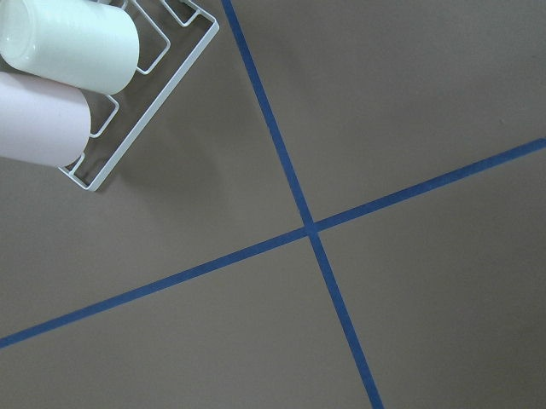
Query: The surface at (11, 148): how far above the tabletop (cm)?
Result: 13.0 cm
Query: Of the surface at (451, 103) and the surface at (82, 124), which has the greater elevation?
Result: the surface at (82, 124)
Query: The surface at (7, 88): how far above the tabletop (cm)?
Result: 14.6 cm
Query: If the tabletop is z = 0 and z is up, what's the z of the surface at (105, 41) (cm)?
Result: 11.4 cm
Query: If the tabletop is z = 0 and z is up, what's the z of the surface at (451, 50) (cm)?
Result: 0.0 cm
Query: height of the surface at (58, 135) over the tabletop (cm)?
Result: 10.8 cm
